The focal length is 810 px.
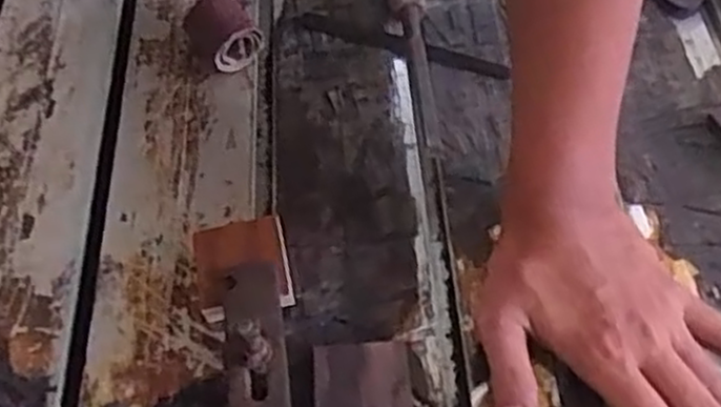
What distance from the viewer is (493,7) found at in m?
0.560

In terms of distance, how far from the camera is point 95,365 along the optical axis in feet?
1.396

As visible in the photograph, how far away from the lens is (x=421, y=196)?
0.484m

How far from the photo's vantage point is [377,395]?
39.9cm

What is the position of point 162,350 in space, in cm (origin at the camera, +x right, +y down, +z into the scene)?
(-10.6, 7.9, 42.9)

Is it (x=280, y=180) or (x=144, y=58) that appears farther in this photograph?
(x=144, y=58)

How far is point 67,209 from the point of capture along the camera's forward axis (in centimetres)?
48.6

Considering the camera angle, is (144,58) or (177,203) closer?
(177,203)

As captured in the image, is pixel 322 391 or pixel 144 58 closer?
pixel 322 391

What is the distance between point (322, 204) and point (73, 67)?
214 millimetres

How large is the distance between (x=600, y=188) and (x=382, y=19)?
0.691 ft

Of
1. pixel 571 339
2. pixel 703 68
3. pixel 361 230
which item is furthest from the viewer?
pixel 703 68

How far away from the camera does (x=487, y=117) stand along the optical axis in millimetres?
507

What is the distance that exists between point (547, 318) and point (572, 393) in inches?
1.71

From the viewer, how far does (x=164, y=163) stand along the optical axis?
1.639 ft

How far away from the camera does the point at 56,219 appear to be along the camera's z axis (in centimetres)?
48.2

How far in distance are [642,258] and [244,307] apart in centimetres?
20.5

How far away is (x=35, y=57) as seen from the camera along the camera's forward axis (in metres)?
0.558

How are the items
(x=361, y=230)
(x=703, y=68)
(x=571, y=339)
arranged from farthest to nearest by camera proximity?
(x=703, y=68)
(x=361, y=230)
(x=571, y=339)

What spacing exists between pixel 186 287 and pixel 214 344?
3.9 centimetres

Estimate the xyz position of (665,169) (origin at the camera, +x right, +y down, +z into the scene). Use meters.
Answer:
(0.179, -0.020, 0.479)

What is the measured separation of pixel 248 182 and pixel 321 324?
0.349 ft

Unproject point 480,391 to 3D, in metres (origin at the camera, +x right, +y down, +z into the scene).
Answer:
(0.060, 0.095, 0.409)
